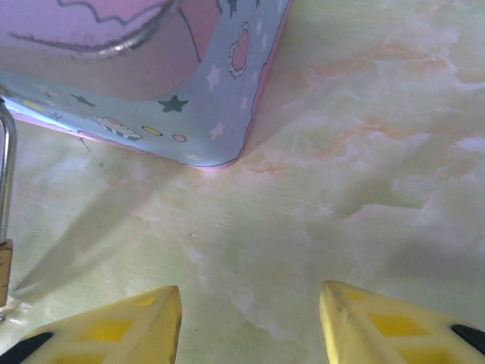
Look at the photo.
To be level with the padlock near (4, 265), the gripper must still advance 0.020 meters.
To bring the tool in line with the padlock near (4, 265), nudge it left.
